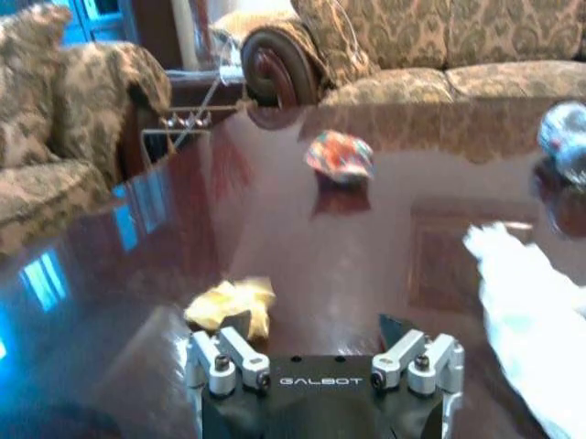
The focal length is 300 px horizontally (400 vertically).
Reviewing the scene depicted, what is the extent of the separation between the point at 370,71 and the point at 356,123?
0.869m

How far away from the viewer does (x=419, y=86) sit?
43.96 inches

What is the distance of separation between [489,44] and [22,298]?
5.673 feet

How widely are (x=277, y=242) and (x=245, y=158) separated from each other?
245 millimetres

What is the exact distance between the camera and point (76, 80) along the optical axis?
865mm

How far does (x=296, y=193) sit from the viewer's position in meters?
0.420

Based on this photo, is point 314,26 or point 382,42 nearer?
point 314,26

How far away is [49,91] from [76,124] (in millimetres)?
90

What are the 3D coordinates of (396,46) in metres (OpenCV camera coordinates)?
(0.510, -0.669, 1.495)

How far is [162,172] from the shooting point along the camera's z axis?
1.685ft

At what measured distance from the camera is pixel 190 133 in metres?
1.518

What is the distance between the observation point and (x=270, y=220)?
0.367 metres

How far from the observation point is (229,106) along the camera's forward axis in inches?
55.82

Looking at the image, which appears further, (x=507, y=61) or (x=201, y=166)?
(x=507, y=61)

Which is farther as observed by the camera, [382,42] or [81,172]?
[382,42]

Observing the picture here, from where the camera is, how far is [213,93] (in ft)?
4.618

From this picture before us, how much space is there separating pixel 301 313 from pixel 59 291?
24.4cm

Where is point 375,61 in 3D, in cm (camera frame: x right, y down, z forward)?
(41.8, -62.5, 153.2)

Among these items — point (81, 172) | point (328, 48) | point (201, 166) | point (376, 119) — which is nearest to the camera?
point (201, 166)

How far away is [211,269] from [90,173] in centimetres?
68.7

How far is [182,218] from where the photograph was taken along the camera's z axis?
1.277 ft

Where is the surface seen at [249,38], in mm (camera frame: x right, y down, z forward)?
(-186, -565, 1216)

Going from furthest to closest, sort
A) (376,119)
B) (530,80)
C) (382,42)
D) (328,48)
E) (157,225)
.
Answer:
(382,42), (328,48), (530,80), (376,119), (157,225)
